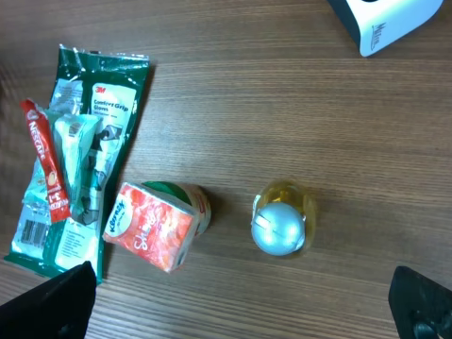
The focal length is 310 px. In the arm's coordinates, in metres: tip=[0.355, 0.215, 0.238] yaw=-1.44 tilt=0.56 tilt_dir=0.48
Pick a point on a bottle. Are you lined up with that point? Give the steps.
Bottle: at (284, 215)
Spot straight below the gripper: (272, 242)
Offset right in the picture: about 0.006 m
Offset up in the picture: about 0.015 m
Picture right, in the arm's axes = (cos(yaw), sin(yaw)) = (cos(-1.44), sin(-1.44)) = (0.130, -0.991)
Picture up, in the arm's axes = (-sin(yaw), cos(yaw)) = (0.991, 0.130)
Move = offset right * picture right + offset up * picture up = 0.006 * (0.130, -0.991) + 0.015 * (0.991, 0.130) = (0.016, -0.004) m
Goal = tip + move = (0.355, 0.215) + (0.016, -0.004) = (0.371, 0.211) m
Distance to move = sqrt(0.016^2 + (-0.004)^2) = 0.016 m
Lined up (within 0.02 m)? 0.016 < 0.02, so yes
